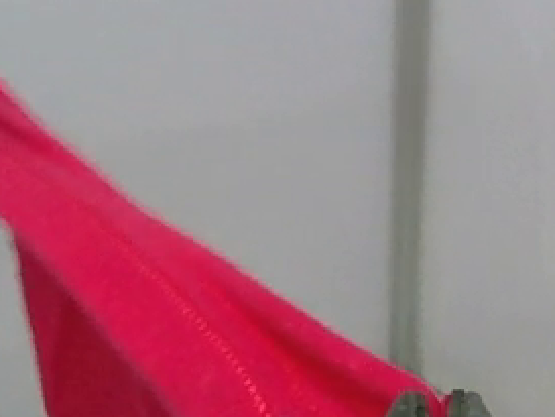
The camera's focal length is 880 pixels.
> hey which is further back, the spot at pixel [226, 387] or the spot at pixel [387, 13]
the spot at pixel [387, 13]
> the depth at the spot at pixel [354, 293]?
approx. 114.1 centimeters
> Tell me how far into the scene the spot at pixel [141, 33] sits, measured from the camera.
approx. 89.0 centimeters
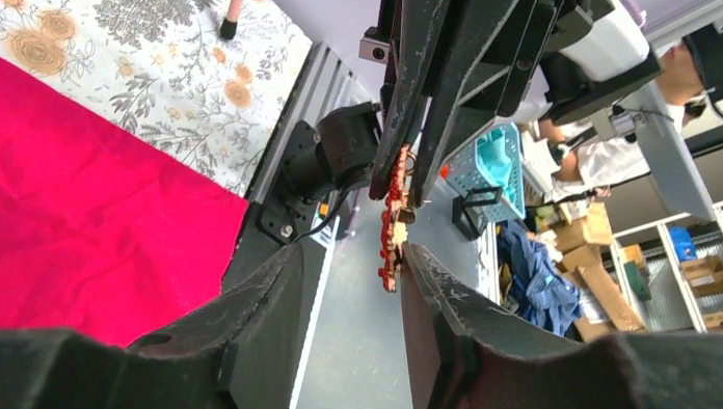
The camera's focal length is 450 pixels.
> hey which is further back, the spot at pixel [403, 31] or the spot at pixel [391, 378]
the spot at pixel [391, 378]
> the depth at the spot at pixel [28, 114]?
approx. 36.8 centimeters
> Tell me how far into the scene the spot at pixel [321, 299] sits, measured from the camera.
approx. 54.8 centimeters
